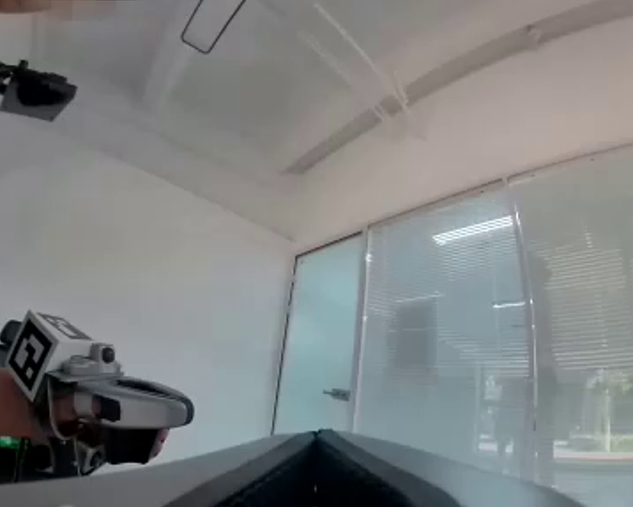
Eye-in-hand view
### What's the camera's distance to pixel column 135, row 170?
192.8 centimetres

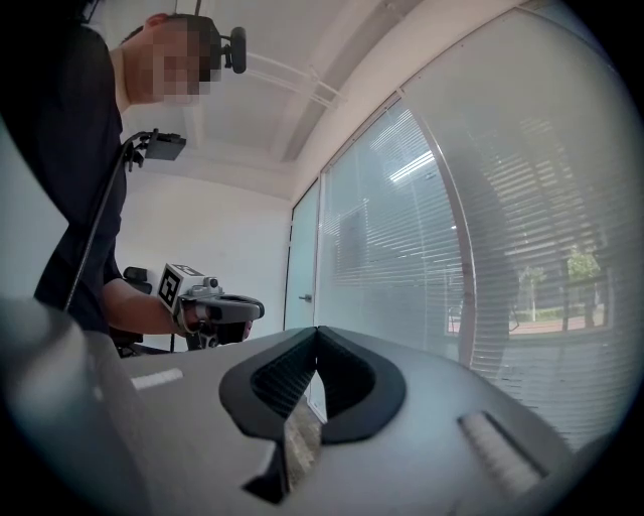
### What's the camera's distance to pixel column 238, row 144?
201.9 centimetres

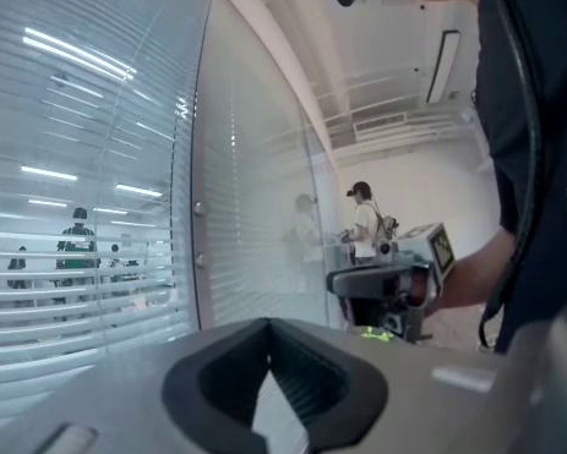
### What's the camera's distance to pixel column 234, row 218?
44.9 centimetres

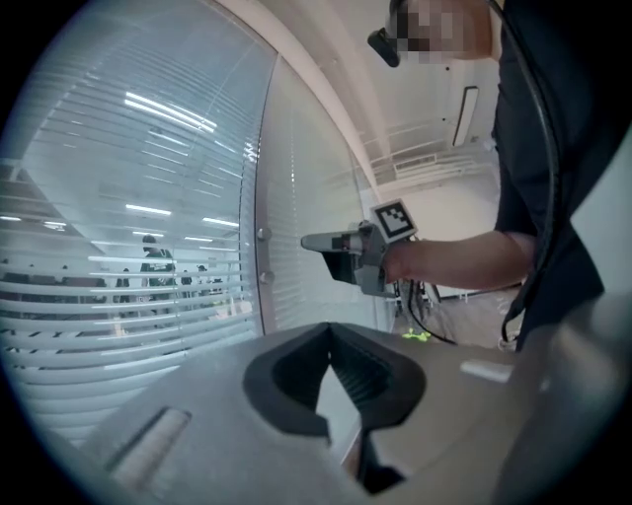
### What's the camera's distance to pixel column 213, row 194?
25.1 centimetres

